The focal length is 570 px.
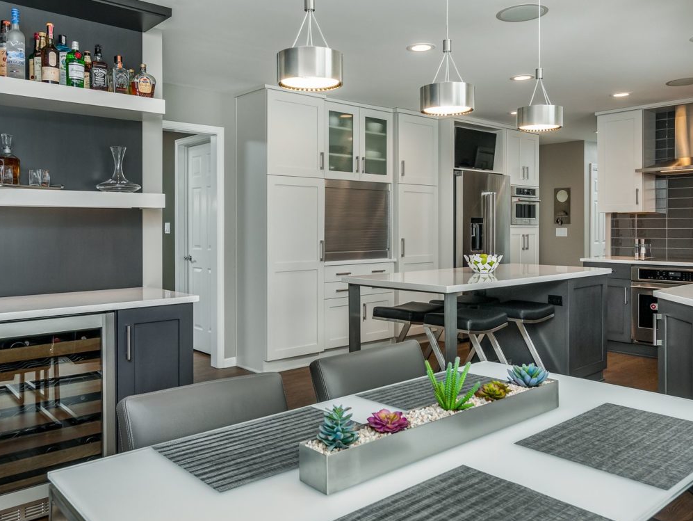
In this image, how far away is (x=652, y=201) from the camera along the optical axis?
5.83 metres

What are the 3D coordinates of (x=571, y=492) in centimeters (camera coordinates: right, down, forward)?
(40, 41, 100)

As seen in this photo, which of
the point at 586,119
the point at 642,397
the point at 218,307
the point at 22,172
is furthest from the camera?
the point at 586,119

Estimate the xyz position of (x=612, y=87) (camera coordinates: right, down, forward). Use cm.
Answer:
(235, -153, 501)

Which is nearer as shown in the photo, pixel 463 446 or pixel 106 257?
pixel 463 446

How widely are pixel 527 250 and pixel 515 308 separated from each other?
321 centimetres

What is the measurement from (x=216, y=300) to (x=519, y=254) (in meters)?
3.72

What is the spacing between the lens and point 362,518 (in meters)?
0.90

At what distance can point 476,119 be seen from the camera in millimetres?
6390

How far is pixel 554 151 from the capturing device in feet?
26.3

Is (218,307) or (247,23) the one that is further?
(218,307)

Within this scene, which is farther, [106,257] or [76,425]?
[106,257]

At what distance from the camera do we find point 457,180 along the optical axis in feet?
20.3

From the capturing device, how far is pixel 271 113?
479 cm

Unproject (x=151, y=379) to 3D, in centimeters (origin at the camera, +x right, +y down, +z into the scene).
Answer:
(-95, 58, 276)

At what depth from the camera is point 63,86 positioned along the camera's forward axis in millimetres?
2844

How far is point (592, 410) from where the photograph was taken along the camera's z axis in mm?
1475

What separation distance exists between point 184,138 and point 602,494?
5462mm

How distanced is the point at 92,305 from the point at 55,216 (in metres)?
0.84

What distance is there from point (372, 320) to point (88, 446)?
3.43m

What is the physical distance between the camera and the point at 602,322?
452 centimetres

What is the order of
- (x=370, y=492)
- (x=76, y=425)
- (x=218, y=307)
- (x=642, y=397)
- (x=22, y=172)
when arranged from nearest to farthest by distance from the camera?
(x=370, y=492) < (x=642, y=397) < (x=76, y=425) < (x=22, y=172) < (x=218, y=307)

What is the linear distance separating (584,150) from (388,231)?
142 inches
